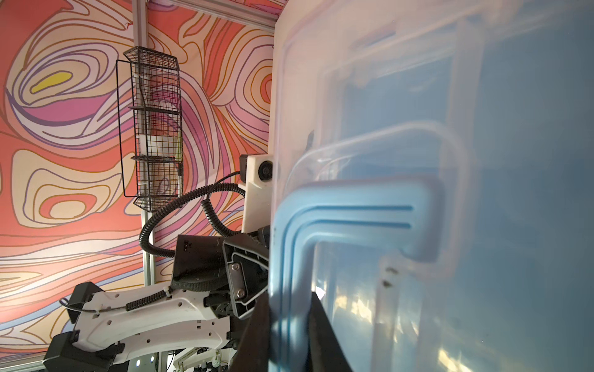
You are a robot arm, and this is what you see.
Guess how far the surface at <92, 144> is from the lens. about 0.594 m
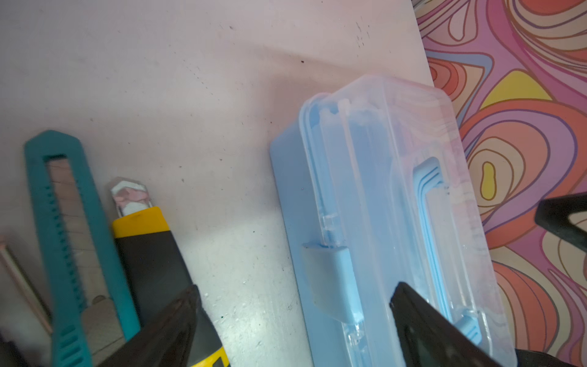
Guess how far the surface at <260, 306> is from the lens. about 0.188 m
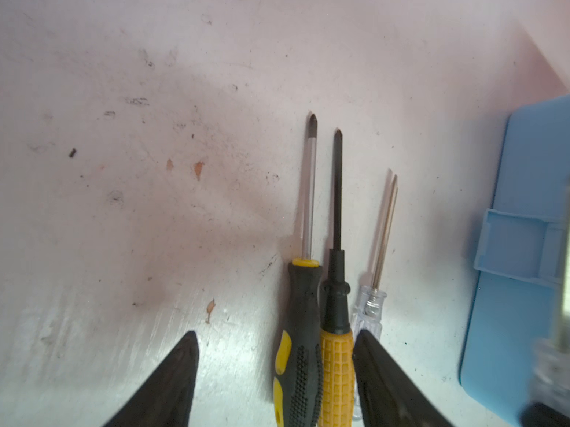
Guess how far the surface at <394, 369> is from the lens. about 0.075 m
